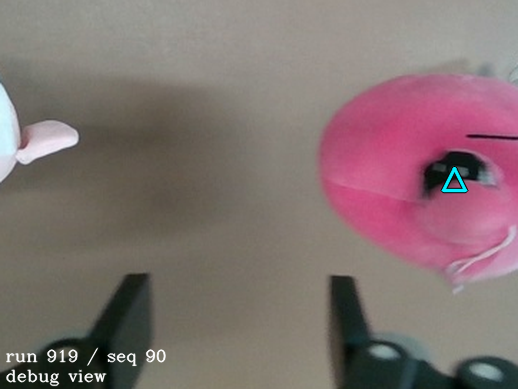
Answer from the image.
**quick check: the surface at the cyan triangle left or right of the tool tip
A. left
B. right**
B

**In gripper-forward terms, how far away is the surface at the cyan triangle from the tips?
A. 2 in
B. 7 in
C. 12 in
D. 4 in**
B

